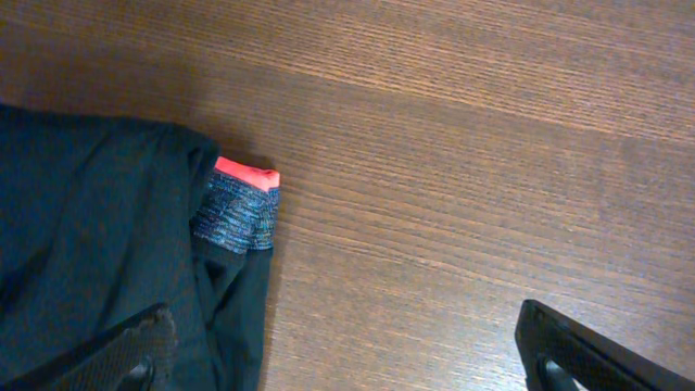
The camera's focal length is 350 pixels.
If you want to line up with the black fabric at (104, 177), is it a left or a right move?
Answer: left
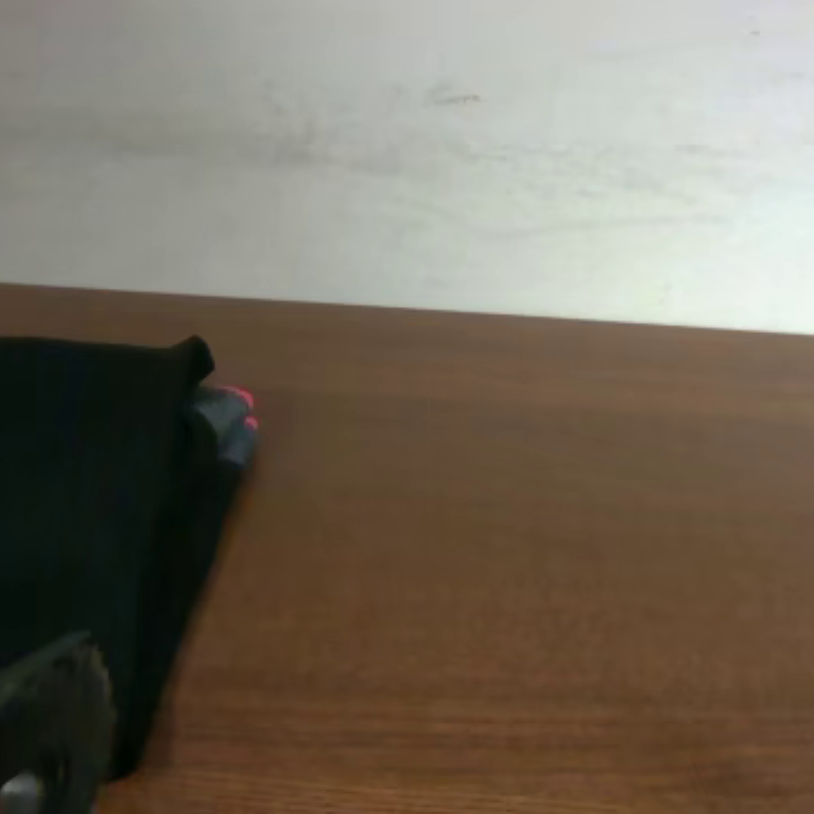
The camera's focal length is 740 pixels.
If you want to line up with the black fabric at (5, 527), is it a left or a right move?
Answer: left
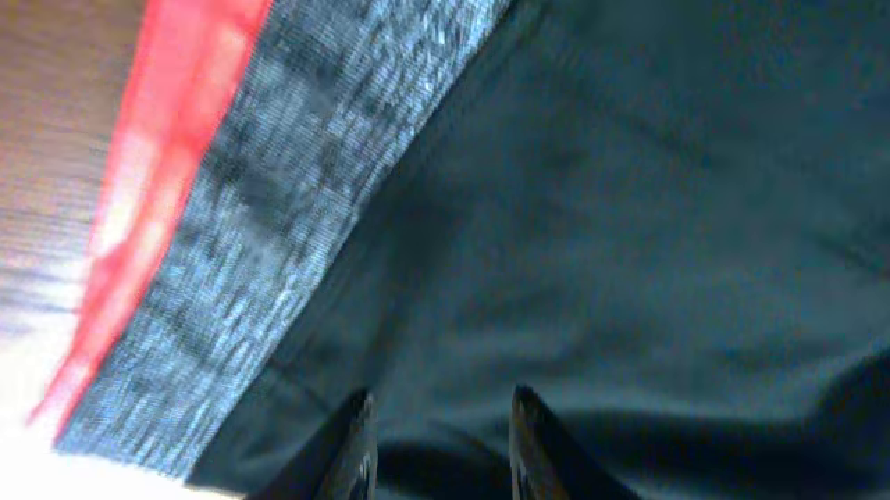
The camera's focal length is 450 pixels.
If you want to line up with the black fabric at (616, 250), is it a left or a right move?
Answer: right
